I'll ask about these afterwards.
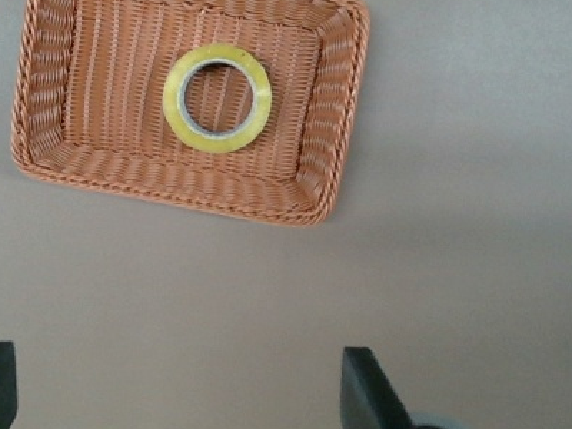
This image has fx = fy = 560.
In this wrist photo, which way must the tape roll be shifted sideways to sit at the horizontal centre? Right
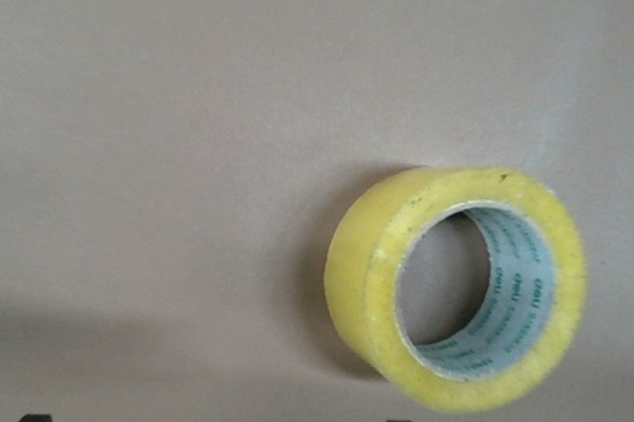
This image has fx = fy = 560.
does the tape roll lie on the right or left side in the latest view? Right
